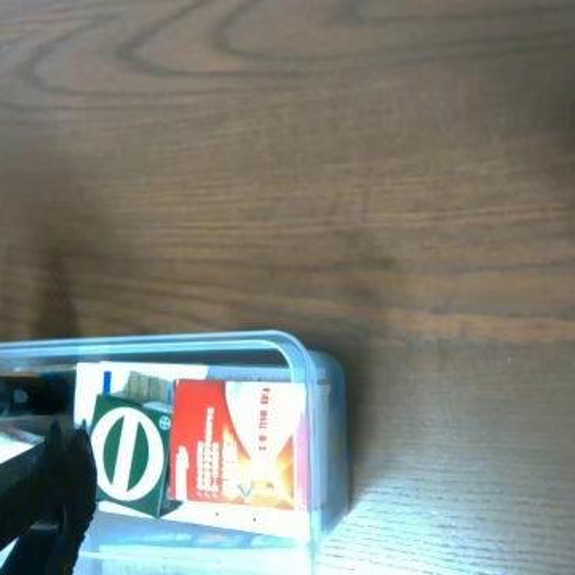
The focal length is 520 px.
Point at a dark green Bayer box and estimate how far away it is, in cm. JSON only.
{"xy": [128, 424], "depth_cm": 32.0}
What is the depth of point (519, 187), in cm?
32.4
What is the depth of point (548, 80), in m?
0.33
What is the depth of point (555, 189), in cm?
31.8
